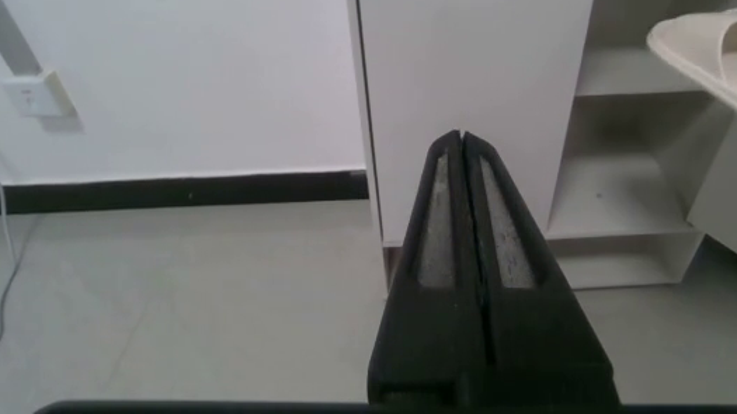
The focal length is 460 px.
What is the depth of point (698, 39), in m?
0.357
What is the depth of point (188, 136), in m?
0.763
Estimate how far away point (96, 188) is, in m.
0.799
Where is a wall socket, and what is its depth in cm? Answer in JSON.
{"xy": [37, 91], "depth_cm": 68.3}
